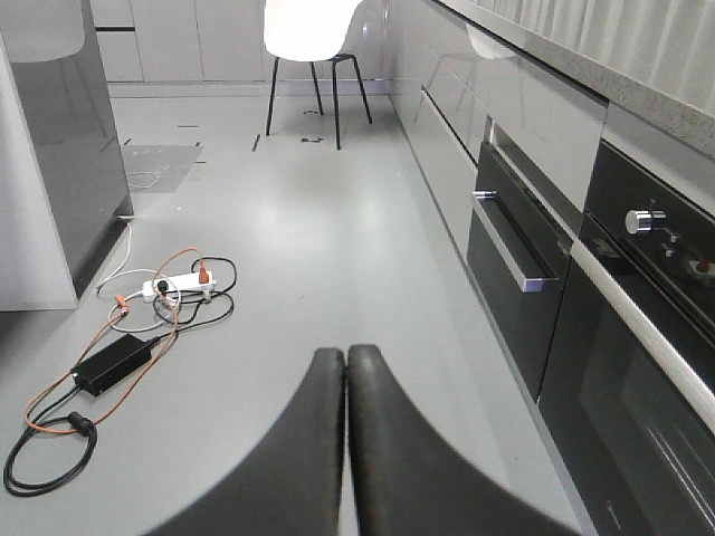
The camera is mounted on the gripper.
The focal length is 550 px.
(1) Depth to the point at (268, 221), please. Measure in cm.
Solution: Roughly 221.3 centimeters from the viewpoint.
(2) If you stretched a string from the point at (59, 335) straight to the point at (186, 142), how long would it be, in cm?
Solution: approx 166.5 centimeters
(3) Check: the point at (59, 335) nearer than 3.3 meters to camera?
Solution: Yep.
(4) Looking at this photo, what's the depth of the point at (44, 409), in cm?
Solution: 133.5 centimeters or so.
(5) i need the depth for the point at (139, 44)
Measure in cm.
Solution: I'd estimate 371.7 centimeters.
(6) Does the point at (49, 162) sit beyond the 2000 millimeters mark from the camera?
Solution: Nope.
